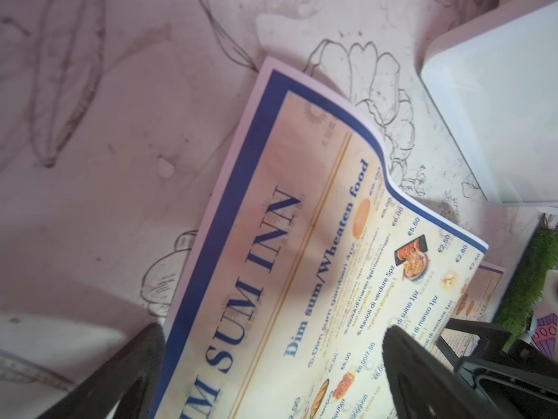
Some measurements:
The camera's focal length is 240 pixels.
| side offset from the gripper to the menu @ x=322, y=259 | right: 2 centimeters |
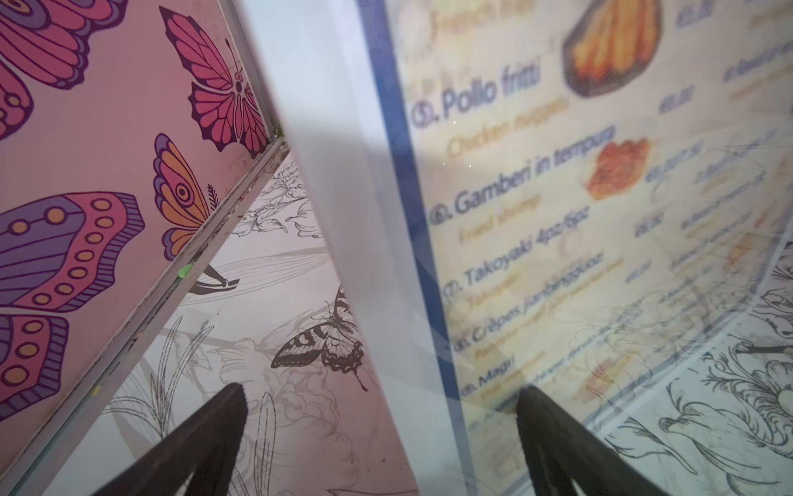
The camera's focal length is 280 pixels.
| side offset from the gripper to the menu | right: 5 centimeters |
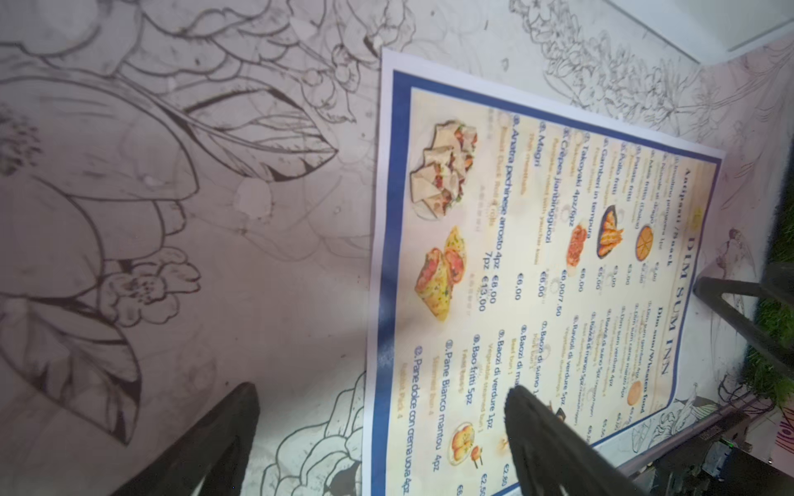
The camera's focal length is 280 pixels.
| side offset from the gripper to the sheet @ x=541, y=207 | right: 8 centimeters |
